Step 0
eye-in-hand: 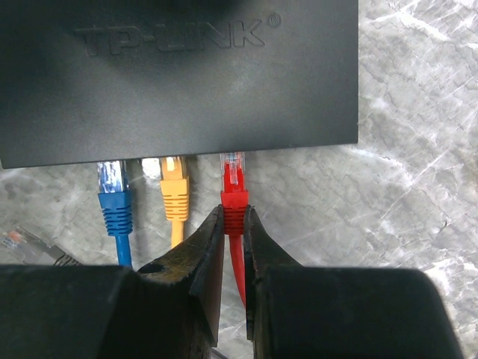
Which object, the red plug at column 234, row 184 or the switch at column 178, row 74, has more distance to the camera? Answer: red plug
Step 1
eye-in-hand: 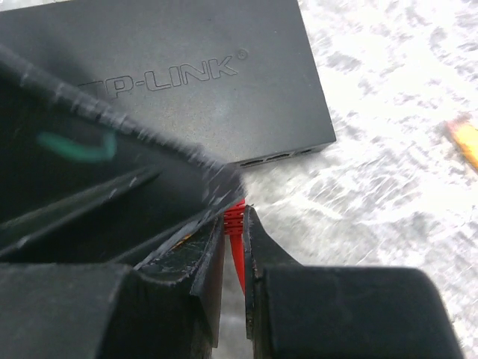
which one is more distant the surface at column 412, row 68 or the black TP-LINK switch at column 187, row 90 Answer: surface at column 412, row 68
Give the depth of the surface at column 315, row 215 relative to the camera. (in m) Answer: 0.166
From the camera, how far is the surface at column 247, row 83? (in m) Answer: 0.150
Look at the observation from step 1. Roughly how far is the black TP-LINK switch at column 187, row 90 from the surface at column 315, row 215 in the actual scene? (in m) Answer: 0.097
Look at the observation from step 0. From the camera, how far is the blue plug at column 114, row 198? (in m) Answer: 0.140
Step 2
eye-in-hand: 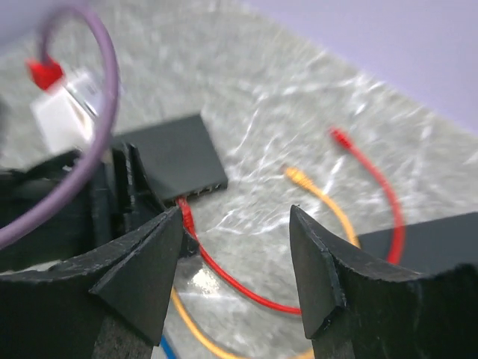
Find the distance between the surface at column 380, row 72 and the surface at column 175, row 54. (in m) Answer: 0.319
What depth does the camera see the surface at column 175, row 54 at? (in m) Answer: 0.446
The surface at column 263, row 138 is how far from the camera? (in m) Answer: 0.389
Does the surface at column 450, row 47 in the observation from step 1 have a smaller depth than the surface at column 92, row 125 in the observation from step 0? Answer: no
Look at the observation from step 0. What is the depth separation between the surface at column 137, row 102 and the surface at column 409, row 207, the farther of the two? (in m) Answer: 0.043
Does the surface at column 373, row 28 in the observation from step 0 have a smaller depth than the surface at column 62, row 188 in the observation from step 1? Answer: no
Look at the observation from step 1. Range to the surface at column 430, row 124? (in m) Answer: 0.178
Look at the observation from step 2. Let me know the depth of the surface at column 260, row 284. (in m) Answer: 0.303
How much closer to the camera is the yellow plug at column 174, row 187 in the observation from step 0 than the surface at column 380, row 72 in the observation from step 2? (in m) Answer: 0.313
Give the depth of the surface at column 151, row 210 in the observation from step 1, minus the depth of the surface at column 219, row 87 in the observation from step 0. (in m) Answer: -0.035
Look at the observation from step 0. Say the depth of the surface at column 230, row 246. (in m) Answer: 0.108
